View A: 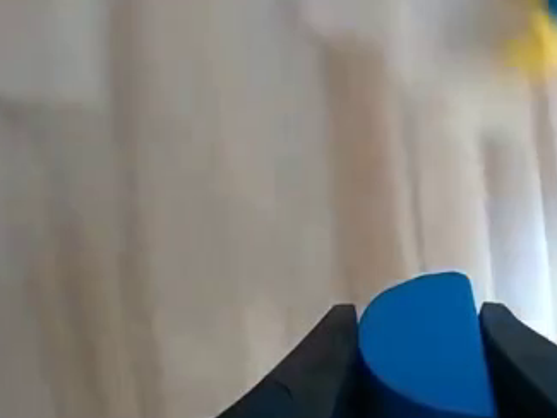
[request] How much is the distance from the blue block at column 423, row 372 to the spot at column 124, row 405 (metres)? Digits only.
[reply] 0.15
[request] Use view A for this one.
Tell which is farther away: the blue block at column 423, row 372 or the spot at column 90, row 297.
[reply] spot at column 90, row 297
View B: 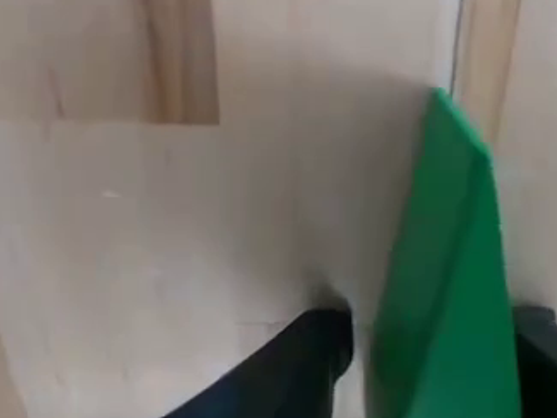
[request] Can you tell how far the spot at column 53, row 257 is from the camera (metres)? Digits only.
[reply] 0.10
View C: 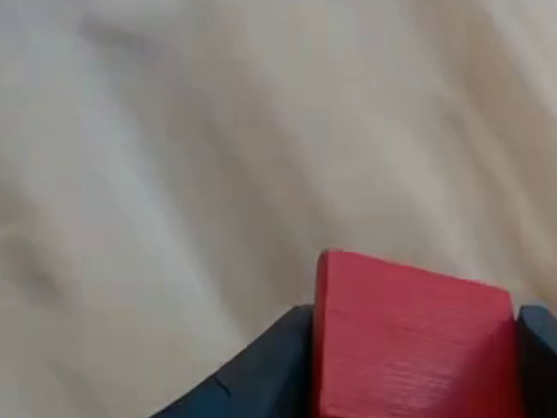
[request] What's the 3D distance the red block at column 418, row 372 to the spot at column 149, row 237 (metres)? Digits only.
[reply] 0.16
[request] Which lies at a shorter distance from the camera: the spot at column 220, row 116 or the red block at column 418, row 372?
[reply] red block at column 418, row 372
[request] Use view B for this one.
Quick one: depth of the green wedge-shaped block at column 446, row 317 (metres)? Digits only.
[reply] 0.08
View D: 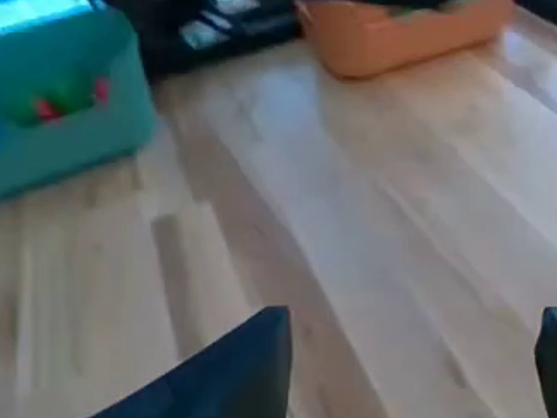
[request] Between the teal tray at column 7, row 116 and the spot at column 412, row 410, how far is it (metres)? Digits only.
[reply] 0.45
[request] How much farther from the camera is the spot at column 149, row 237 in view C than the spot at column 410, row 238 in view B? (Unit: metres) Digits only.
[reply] 0.14
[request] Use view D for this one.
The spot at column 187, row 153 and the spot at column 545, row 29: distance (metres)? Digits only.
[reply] 0.35
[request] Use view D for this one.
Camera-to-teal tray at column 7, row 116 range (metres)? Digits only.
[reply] 0.54
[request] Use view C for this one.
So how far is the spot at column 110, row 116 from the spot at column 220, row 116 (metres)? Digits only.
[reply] 0.04
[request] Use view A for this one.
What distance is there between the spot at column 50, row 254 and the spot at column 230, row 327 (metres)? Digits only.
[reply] 0.07
